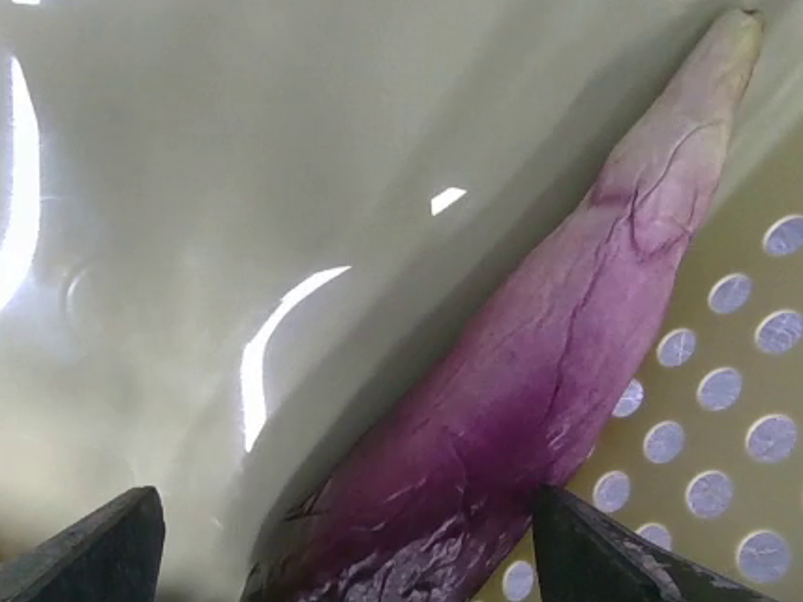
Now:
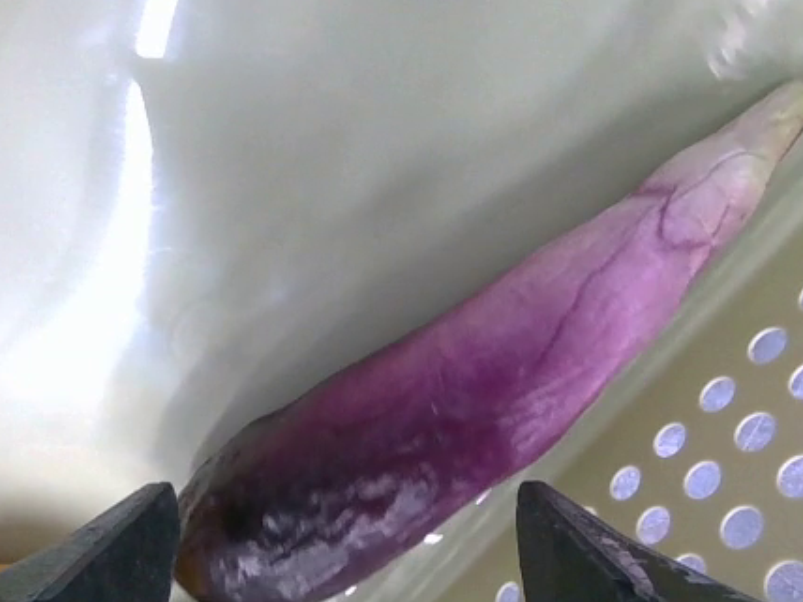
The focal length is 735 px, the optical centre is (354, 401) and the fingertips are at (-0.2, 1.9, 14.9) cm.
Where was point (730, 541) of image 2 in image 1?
[697, 509]
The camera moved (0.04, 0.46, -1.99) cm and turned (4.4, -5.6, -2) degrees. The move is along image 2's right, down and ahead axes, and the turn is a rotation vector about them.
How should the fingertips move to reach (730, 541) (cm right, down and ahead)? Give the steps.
Same point in image 1: (697, 509)
Lens distortion: small
Without the rotation = (697, 509) rotated by (-4.4, 5.6, 2) degrees = (790, 589)
Shift in x = 790 - 730 = 60 px
Pixels from centre = 790 - 354 = 436 px
Depth = (focal length * move right - pixels from centre * move ahead) / shift = (735 * 0.04 - 436 * (-1.99)) / 60 = (29.4 - (-867.64)) / 60 = 897.04 / 60 = 15.0 cm
Right of the camera = (x - centre x) * depth / focal length = (730 - 354) * 15.0 / 735 = 7.7 cm
Down from the camera = (y - centre y) * depth / focal length = (541 - 401) * 15.0 / 735 = 2.9 cm
From the fingertips = (right, down, depth) - fingertips = (7.7, 2.9, 15.0) - (-0.2, 1.9, 14.9) = (7.9, 1.0, 0.1) cm
Is that point where the fingertips would close? no
